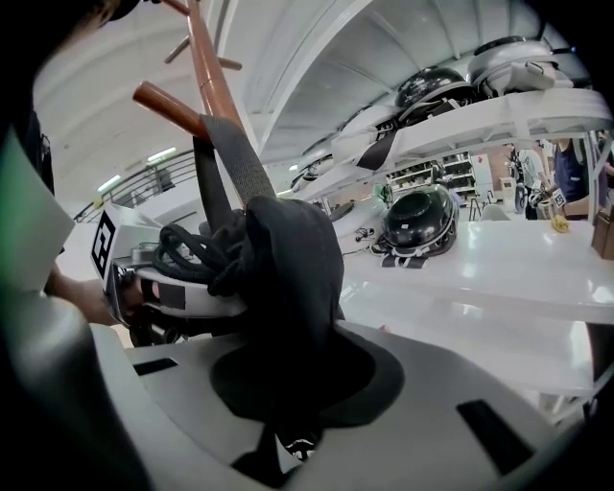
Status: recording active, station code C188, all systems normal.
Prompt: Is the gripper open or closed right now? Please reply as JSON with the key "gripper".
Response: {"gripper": "closed"}

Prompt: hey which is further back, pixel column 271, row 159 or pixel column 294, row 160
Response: Pixel column 294, row 160.

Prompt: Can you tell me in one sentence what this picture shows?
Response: A fisheye view of a bright indoor space shows black fabric and a strap hanging from a brown wooden stand, with shiny, rounded helmet-like items on white shelves to the right.

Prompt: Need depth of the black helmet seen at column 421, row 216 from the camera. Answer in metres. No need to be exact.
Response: 0.47 m.

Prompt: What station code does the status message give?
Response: The station code is C188.

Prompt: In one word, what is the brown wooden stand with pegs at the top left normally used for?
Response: Hanging

